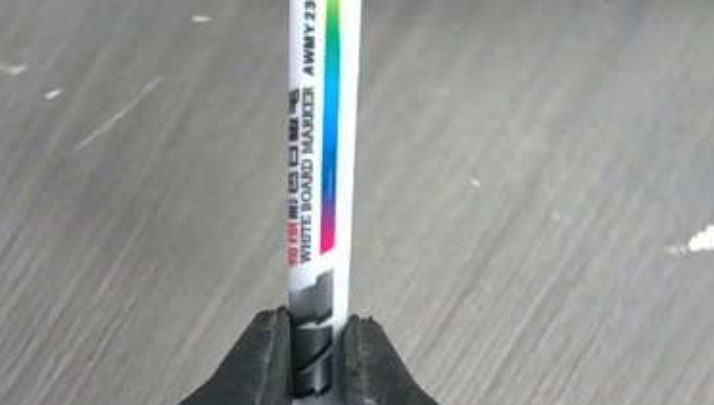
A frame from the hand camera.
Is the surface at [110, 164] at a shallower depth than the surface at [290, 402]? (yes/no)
no
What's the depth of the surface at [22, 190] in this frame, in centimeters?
approximately 27.9 cm
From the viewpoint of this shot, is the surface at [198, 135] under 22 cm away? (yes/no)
no
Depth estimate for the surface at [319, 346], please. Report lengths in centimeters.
approximately 13.7 cm
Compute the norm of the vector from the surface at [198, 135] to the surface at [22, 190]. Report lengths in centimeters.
approximately 6.4 cm
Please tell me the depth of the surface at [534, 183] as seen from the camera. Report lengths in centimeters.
approximately 28.7 cm
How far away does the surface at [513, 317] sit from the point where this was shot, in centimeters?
approximately 28.9 cm
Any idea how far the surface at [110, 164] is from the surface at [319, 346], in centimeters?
approximately 16.7 cm
